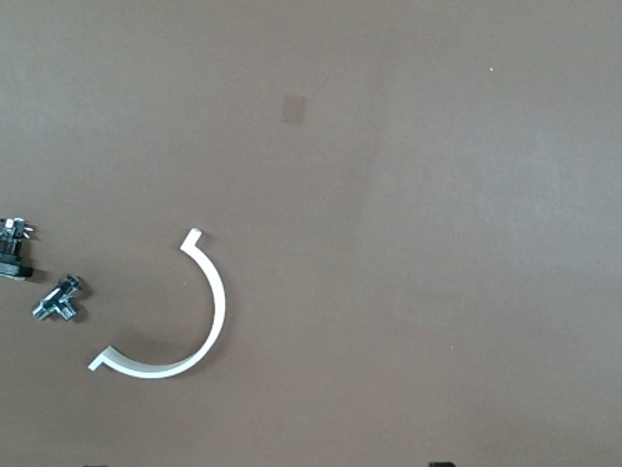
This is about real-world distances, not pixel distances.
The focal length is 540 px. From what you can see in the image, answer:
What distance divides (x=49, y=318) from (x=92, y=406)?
112 millimetres

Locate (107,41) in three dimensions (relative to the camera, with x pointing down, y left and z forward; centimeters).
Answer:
(-20.5, 21.8, 58.8)

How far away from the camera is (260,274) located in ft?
1.959

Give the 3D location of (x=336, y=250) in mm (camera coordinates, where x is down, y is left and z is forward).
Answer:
(20, -28, 596)

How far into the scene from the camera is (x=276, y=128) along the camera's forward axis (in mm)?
591

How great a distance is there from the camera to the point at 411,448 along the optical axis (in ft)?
1.979

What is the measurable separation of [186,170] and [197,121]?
54 mm

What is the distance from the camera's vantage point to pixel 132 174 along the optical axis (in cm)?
59.3

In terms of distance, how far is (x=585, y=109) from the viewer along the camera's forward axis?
1.929ft

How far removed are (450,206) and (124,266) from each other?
367mm

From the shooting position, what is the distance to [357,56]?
1.926 ft

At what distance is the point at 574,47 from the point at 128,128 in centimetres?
48.5

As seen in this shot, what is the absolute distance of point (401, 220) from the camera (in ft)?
1.949

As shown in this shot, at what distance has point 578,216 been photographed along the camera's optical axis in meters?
0.593

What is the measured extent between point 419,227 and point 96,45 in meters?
0.401

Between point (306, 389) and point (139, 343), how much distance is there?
196mm

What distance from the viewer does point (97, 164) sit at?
59.3cm

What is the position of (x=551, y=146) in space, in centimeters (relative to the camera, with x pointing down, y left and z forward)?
(-9.3, -26.0, 59.0)
